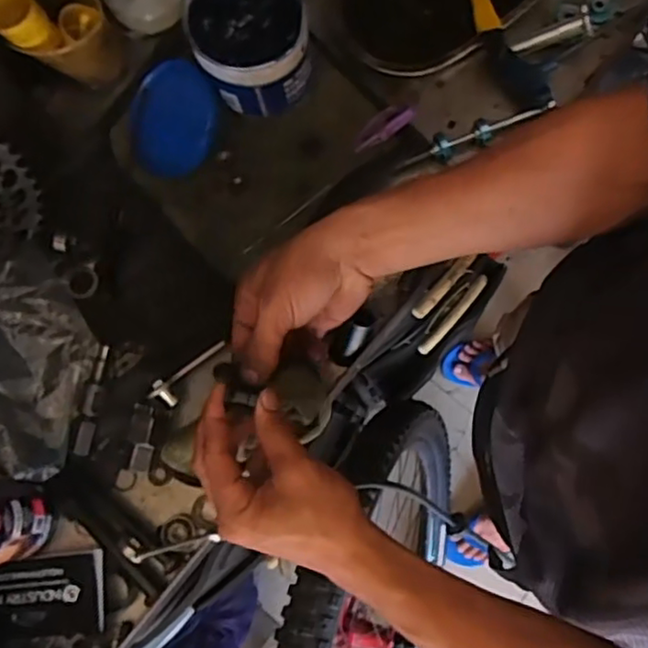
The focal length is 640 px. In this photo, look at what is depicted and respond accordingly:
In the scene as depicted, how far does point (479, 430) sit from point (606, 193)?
0.26m

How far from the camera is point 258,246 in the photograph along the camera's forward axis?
1.940 ft

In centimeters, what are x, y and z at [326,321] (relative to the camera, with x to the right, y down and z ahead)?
(0.7, -0.1, 50.9)

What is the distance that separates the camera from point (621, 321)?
32.0cm

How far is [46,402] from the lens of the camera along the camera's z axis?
1.927 ft

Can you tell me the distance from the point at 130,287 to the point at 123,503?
0.632 ft

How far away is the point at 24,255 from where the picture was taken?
608 mm

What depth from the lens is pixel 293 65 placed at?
54.9cm

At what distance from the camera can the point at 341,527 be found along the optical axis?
0.40m

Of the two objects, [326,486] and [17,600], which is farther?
[17,600]

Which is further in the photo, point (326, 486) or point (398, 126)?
point (398, 126)

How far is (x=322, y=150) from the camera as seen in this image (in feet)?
2.00

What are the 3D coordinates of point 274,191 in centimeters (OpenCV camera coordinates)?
(-3.9, -12.1, 59.8)

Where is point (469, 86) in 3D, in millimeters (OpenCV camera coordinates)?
(146, -229, 606)

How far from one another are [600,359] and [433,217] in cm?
15.2

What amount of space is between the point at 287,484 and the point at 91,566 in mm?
240

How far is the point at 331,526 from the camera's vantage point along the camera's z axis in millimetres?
401

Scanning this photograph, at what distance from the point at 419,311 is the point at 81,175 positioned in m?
0.36

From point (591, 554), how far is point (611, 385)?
4.51 inches

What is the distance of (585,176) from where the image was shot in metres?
0.40
